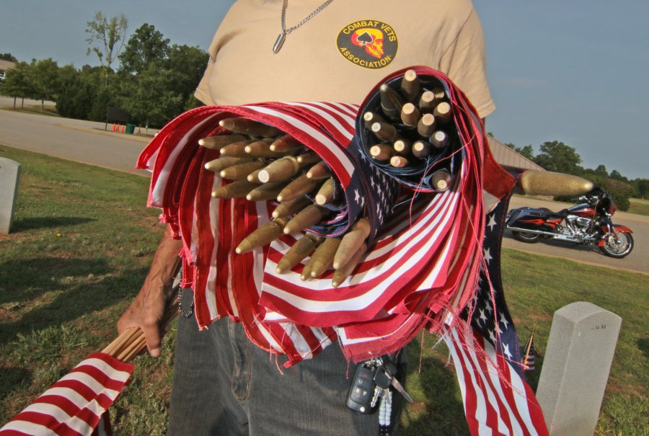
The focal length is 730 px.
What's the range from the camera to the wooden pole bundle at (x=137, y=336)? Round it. Its depth is about 133 cm.
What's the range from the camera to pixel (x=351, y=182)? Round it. Its depth is about 89 cm.
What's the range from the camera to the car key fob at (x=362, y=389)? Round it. Its depth is about 109 cm.
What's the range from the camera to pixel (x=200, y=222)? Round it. Its depth is about 105 cm.
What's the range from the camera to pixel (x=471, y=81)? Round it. Its depth is about 113 cm.
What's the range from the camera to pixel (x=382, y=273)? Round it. Its depth is about 95 cm.
